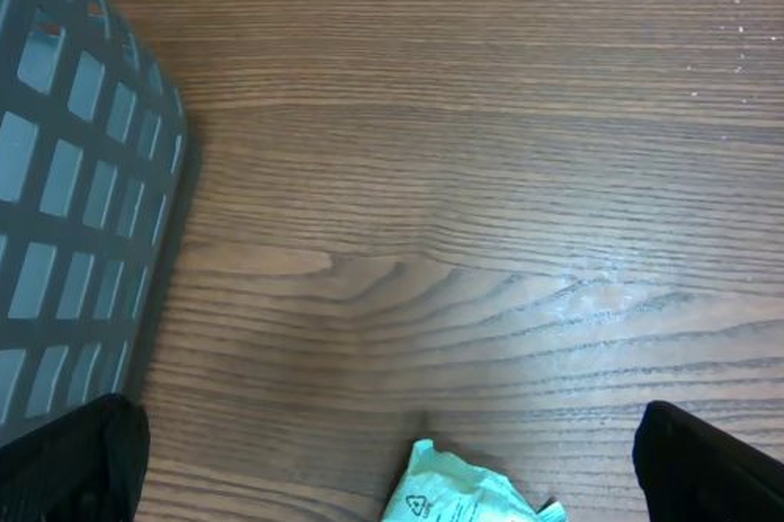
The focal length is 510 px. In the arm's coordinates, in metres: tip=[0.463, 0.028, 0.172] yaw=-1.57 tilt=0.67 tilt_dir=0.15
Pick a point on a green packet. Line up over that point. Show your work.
Green packet: pixel (450, 493)
Spot straight below the gripper: (424, 376)
Gap right in the picture ~ 0.013 m
Gap up in the picture ~ -0.050 m
Picture right, in the arm's axes = (cos(yaw), sin(yaw)) = (cos(-1.57), sin(-1.57)) = (0.001, -1.000)
Picture up, in the arm's axes = (-sin(yaw), cos(yaw)) = (1.000, 0.001)
Move = gap right * picture right + gap up * picture up = 0.013 * (0.001, -1.000) + (-0.050) * (1.000, 0.001) = (-0.050, -0.013) m
Goal = tip + move = (0.463, 0.028) + (-0.050, -0.013) = (0.413, 0.015) m
Distance to move = sqrt((-0.050)**2 + (-0.013)**2) = 0.052 m
Lined up already (within 0.02 m)? 0.052 >= 0.02, so no
